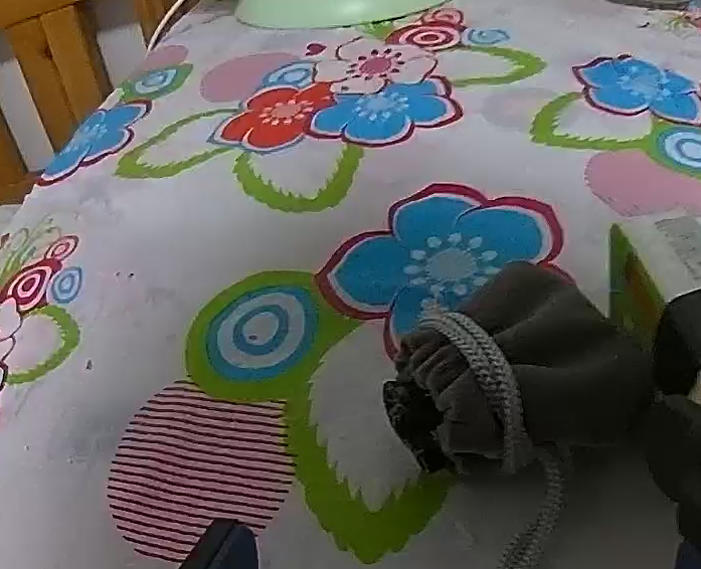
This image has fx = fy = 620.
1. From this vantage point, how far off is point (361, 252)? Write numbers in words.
Two hundred nineteen millimetres
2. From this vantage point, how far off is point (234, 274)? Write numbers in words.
Two hundred twenty-one millimetres
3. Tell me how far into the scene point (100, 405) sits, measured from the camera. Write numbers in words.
One hundred eighty-seven millimetres
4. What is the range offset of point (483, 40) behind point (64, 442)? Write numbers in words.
One hundred seventy-four millimetres
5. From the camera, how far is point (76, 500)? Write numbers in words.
One hundred sixty-three millimetres
